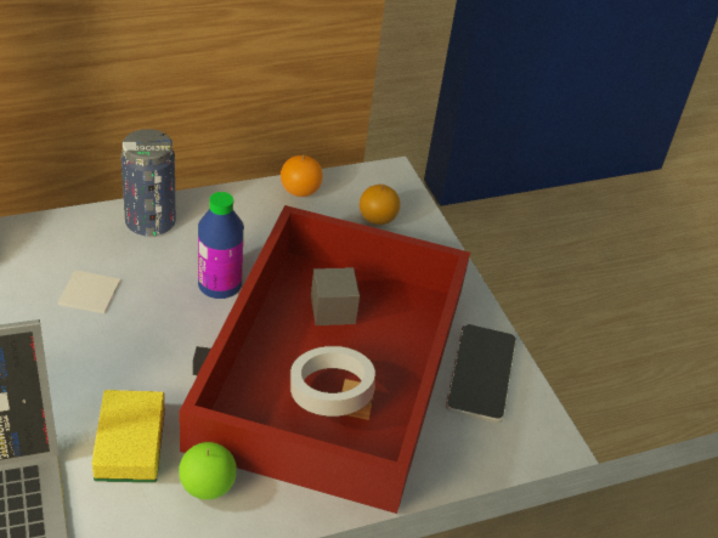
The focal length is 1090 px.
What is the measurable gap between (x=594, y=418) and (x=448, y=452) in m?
0.935

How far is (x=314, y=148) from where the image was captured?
6.127 ft

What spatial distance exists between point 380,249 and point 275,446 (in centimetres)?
36.8

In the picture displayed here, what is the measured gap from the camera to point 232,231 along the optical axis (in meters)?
1.374

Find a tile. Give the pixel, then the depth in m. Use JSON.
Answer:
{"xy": [89, 292], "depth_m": 1.419}

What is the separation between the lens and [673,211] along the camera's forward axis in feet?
8.735

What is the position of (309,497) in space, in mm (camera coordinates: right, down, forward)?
(-56, 258, 1228)

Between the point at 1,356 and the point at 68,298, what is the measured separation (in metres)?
0.292

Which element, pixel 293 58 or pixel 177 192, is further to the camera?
pixel 293 58

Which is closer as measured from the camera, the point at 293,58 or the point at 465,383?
the point at 465,383

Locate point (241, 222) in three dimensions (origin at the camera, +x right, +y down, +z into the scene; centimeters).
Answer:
(-15.1, -5.9, 139.0)

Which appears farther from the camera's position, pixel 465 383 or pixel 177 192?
pixel 177 192

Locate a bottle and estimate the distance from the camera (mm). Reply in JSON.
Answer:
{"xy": [220, 248], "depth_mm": 1379}

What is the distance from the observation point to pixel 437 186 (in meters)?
2.572

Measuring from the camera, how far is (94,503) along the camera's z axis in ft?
3.916

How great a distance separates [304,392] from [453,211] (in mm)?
1369

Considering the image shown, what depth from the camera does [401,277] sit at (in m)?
1.491

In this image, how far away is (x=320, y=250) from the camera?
149.9cm

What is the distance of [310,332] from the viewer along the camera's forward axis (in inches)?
55.50

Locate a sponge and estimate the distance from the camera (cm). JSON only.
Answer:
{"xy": [129, 436], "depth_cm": 122.3}
